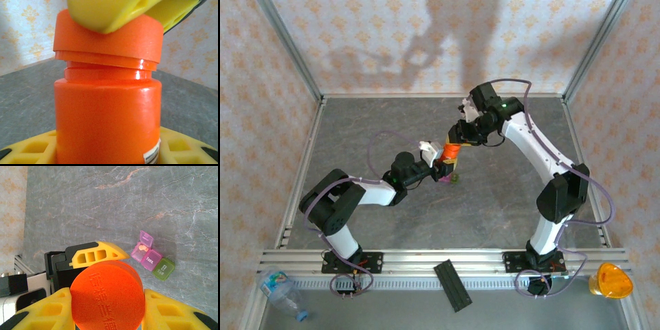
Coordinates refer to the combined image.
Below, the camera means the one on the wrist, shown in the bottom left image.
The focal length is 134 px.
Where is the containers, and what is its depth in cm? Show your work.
Location: (147, 255)
Opposite edges: (137, 243), (171, 272)
Apparent size = √((171 - 137)² + (272 - 243)²) = 45 px
Actual size ≈ 8.7 cm
Depth = focal length · actual size / apparent size = 134 · 8.7 / 45 = 25.9 cm
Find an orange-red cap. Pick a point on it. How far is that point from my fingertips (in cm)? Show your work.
Where the fingertips would meet: pixel (111, 297), depth ≈ 9.3 cm
Orange-red cap: pixel (106, 295), depth ≈ 7.9 cm
Ahead = object depth - fingertip depth = 7.9 - 9.3 = -1.4 cm
Right of the fingertips ≈ -0.3 cm
Down from the fingertips ≈ -0.6 cm
Total distance = √(ahead² + right² + down²) = √((-1.4)² + (-0.3)² + (-0.6)²) = 1.6 cm
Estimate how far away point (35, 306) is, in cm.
6.7
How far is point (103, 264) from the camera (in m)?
0.08
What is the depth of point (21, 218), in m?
0.63
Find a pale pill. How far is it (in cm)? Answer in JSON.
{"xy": [143, 249], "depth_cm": 28.2}
